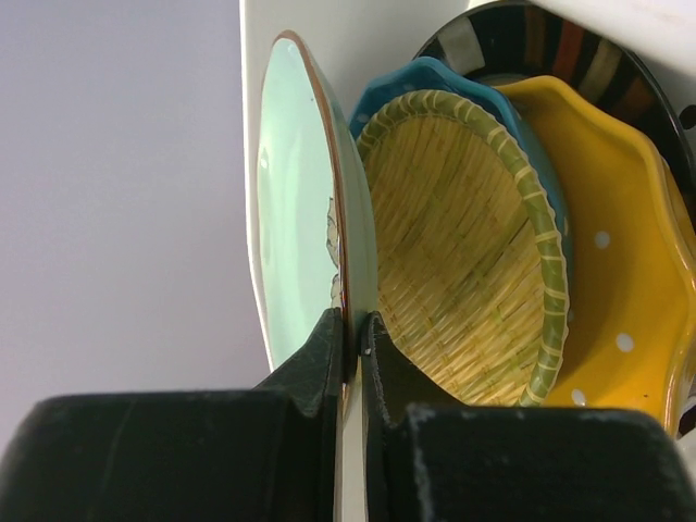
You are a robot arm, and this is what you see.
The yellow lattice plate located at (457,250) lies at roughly 21.0 cm from the camera.
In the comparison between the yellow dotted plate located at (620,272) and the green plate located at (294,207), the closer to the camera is the yellow dotted plate.
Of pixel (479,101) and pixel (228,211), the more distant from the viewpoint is pixel (228,211).
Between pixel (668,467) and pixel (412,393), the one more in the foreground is pixel (668,467).
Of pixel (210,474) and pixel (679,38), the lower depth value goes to pixel (210,474).
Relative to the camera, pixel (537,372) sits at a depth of 15.8 cm.
